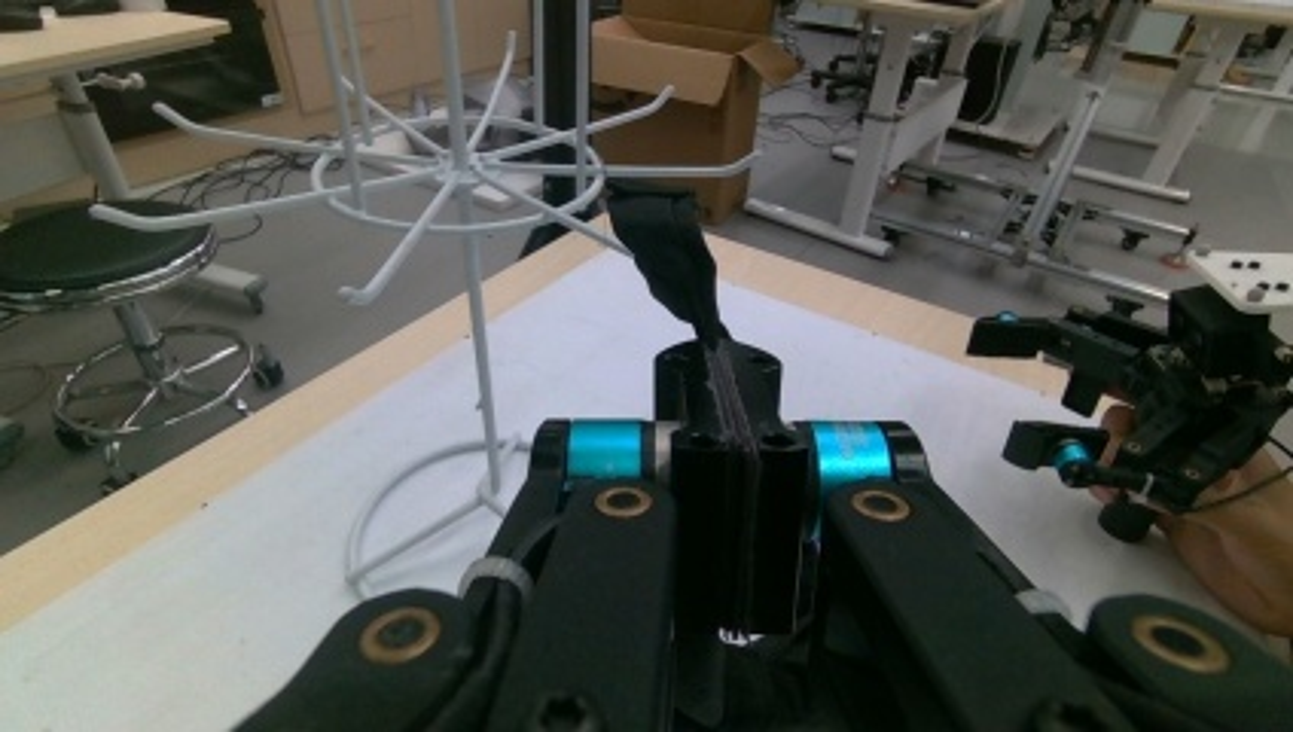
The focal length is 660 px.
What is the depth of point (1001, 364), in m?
0.53
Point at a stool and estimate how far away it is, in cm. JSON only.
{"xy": [77, 263], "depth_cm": 98.7}
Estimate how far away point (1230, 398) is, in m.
0.30
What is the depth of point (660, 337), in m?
0.52
